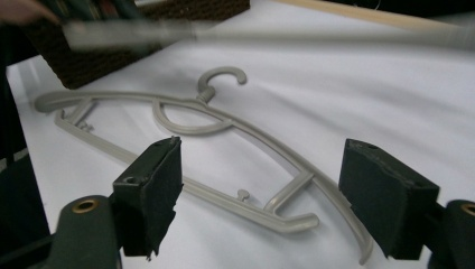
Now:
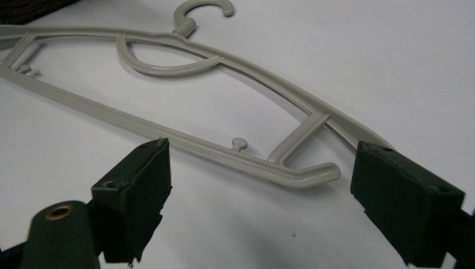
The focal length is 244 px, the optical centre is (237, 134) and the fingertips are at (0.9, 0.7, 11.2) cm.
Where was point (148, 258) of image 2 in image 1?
out of view
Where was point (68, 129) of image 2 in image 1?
[112, 175]
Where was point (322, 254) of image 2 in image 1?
out of view
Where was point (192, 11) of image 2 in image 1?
[212, 78]
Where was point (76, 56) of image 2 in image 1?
[121, 114]
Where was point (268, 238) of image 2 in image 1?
out of view
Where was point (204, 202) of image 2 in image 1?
[215, 240]
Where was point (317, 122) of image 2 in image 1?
[305, 179]
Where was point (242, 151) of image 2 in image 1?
[245, 201]
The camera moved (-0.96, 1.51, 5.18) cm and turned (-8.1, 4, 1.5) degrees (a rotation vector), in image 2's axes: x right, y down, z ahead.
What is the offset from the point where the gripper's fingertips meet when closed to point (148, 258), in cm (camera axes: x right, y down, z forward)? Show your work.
Same point in image 1: out of view, so can't triangulate
Depth: about 13.1 cm
Right of the camera = (x - centre x) * depth / focal length = (148 - 237) * 13.1 / 244 = -4.8 cm
Down from the camera = (y - centre y) * depth / focal length = (258 - 134) * 13.1 / 244 = 6.7 cm
From the fingertips = (right, down, depth) - fingertips = (-4.8, 6.7, 13.1) - (0.9, 0.7, 11.2) = (-5.7, 6.0, 1.9) cm
Between the fingers? no
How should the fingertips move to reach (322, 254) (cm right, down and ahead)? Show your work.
Same point in image 1: out of view, so can't triangulate
Depth: about 12.3 cm
Right of the camera = (x - centre x) * depth / focal length = (322 - 237) * 12.3 / 244 = 4.3 cm
Down from the camera = (y - centre y) * depth / focal length = (254 - 134) * 12.3 / 244 = 6.0 cm
From the fingertips = (right, down, depth) - fingertips = (4.3, 6.0, 12.3) - (0.9, 0.7, 11.2) = (3.4, 5.3, 1.1) cm
Between the fingers? no
